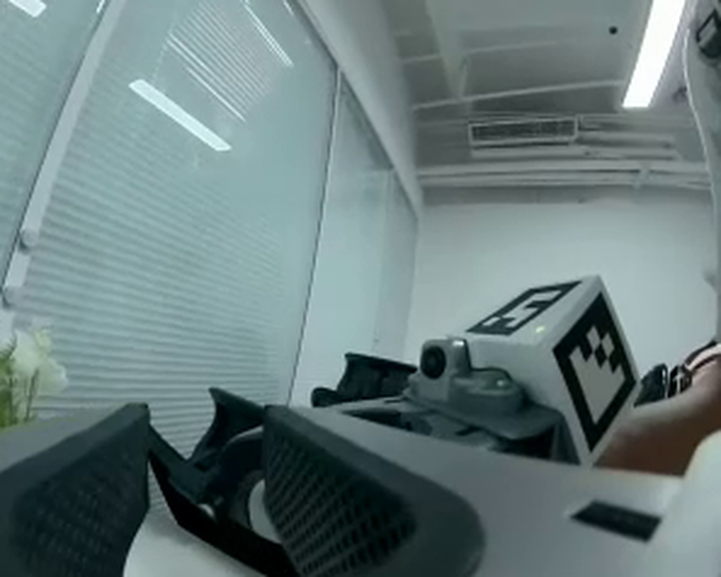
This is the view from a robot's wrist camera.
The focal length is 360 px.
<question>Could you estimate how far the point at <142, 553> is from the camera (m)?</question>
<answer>0.420 metres</answer>
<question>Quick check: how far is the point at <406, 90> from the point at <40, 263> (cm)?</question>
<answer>331.5 centimetres</answer>
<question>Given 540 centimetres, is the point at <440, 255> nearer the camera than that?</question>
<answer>yes</answer>
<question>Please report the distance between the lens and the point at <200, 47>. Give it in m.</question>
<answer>0.766 metres</answer>
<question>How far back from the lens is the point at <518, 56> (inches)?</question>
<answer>112.0 inches</answer>
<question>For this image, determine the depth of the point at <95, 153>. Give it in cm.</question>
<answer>52.6 centimetres</answer>
